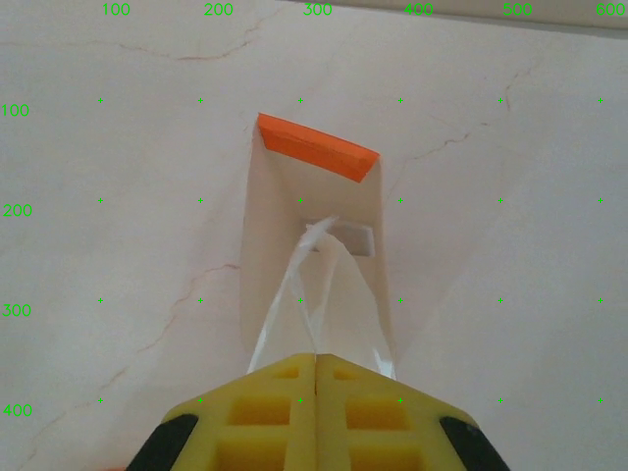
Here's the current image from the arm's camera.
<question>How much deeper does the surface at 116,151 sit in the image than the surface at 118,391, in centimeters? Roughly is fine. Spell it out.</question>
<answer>four centimetres</answer>
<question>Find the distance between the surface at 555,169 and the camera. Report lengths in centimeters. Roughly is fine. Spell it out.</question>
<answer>thirty centimetres</answer>
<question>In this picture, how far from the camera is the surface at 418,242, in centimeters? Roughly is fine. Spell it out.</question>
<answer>twenty-eight centimetres</answer>
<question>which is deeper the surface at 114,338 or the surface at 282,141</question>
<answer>the surface at 114,338</answer>
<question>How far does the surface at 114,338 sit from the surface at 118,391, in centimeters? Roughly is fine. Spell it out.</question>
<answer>three centimetres</answer>
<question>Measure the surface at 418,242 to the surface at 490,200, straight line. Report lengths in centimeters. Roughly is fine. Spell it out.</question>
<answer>seven centimetres</answer>
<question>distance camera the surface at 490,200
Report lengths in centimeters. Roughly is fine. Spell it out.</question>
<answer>twenty-nine centimetres</answer>
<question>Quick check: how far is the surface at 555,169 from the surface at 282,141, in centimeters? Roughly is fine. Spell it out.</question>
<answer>twenty-five centimetres</answer>
